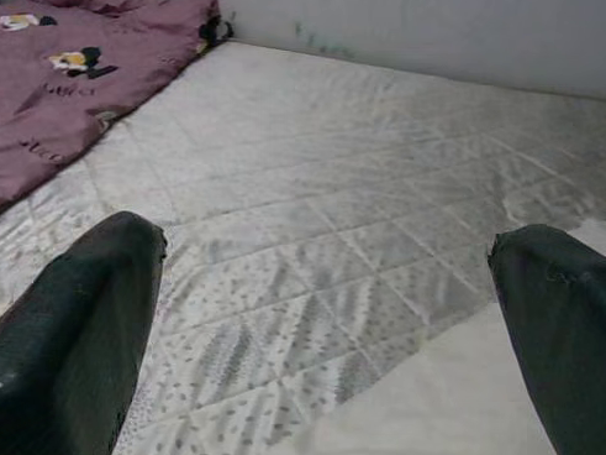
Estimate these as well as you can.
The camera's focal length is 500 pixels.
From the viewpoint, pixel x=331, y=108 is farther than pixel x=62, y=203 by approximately 34.3 cm.
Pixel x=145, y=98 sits 102.8 cm from the camera.
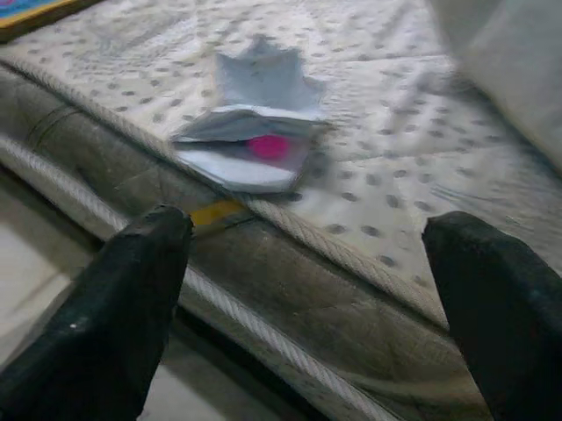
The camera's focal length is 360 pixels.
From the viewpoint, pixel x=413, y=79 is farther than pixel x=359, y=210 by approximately 6.8 cm.
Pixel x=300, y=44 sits 28.2 cm from the camera.
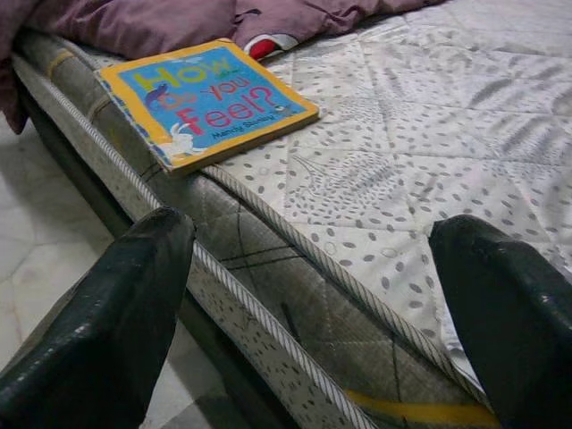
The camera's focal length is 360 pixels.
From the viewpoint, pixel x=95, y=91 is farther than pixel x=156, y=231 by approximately 35.9 cm.
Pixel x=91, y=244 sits 78.2 cm from the camera.
